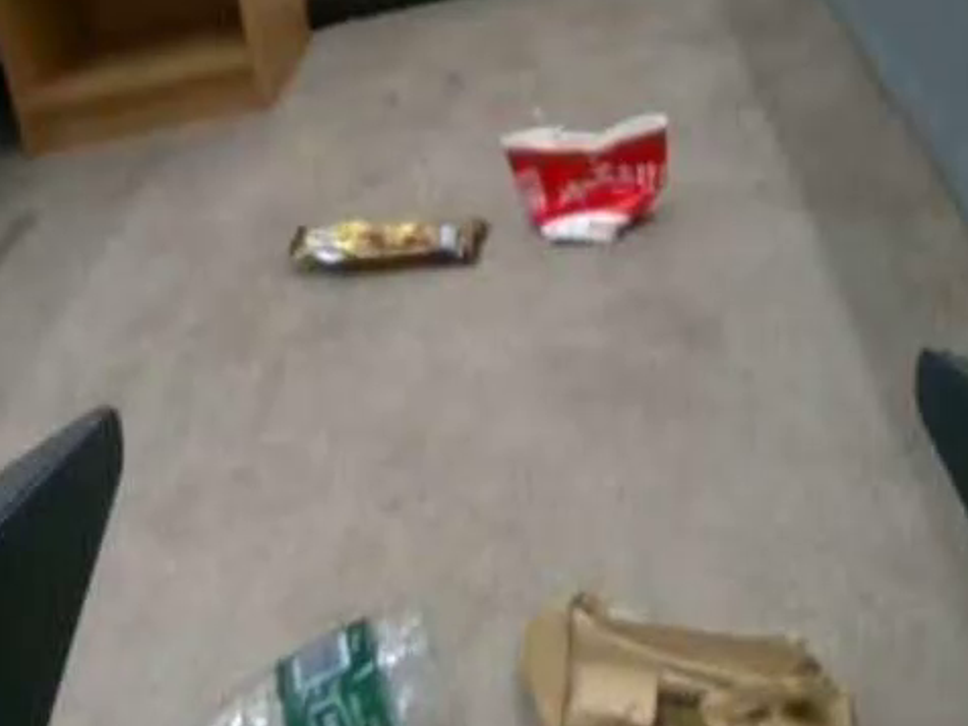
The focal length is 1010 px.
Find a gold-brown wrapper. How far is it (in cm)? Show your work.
Position in the image: (352, 243)
Edges: (291, 247), (482, 243)
Size in the image = sqrt((482 - 291)^2 + (247 - 243)^2) = 191 px
True size ≈ 20.5 cm
Distance from the camera = focal length * true size / size in the image = 1010 * 20.5 / 191 = 108.4 cm
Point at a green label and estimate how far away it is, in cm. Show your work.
Position in the image: (332, 686)
Edges: (285, 724), (389, 696)
Size in the image = sqrt((389 - 285)^2 + (724 - 696)^2) = 108 px
True size ≈ 5.6 cm
Distance from the camera = focal length * true size / size in the image = 1010 * 5.6 / 108 = 52.4 cm
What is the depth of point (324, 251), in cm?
105.0
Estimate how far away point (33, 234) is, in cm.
131.3
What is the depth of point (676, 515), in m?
0.675
